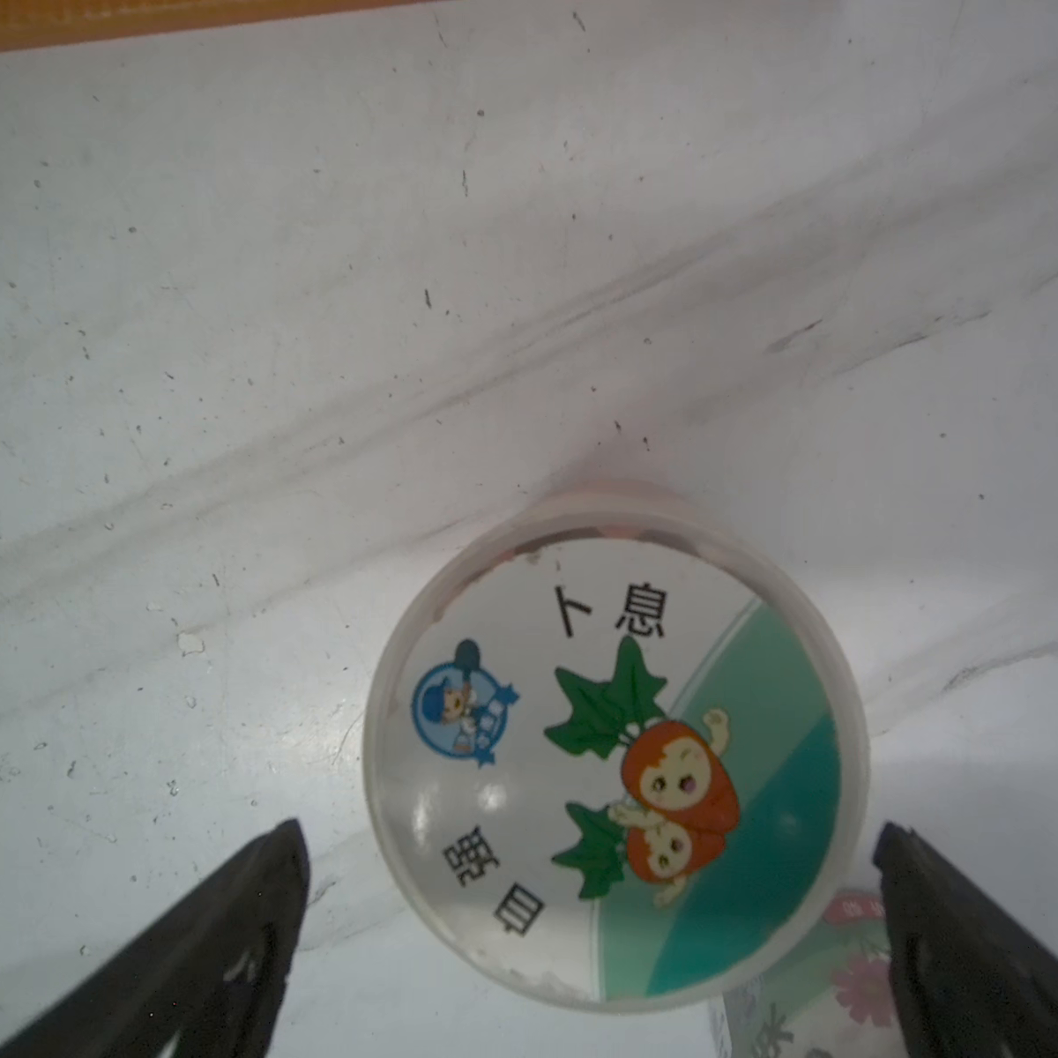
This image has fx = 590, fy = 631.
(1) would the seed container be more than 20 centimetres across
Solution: no
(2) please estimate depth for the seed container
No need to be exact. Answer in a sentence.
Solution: The range from the camera to the seed container is 10 centimetres.
